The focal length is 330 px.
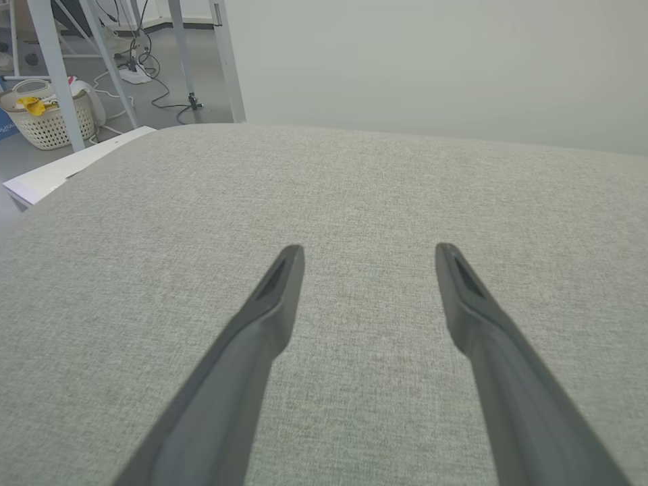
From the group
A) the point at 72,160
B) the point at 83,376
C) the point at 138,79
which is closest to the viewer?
the point at 83,376

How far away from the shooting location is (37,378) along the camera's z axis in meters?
0.167

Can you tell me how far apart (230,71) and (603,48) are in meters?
0.594

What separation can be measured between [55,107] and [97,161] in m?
0.915

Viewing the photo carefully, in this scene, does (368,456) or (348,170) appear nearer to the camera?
(368,456)

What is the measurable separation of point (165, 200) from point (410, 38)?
42.9 cm

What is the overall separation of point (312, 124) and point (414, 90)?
0.196 m

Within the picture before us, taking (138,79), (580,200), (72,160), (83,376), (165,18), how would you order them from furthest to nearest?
(165,18), (138,79), (72,160), (580,200), (83,376)

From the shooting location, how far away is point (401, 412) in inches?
5.67

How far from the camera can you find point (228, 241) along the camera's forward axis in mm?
227

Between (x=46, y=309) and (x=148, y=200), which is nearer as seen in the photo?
(x=46, y=309)

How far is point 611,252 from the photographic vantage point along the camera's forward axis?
199mm

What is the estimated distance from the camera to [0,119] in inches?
43.41

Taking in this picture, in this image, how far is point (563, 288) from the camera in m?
0.181

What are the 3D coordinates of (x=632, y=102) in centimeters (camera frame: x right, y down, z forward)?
(47.0, -21.5, 43.7)

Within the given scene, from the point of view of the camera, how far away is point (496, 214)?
0.234 metres

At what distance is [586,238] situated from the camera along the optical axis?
21.0 cm

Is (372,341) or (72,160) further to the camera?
(72,160)

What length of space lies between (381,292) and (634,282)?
0.158 m

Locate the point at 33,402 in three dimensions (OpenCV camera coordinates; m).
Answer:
(-0.133, 0.073, 0.159)

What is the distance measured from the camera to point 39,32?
73.4 centimetres

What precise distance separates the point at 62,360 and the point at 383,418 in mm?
160

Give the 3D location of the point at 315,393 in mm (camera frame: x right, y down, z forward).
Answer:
(-4, 69, 153)
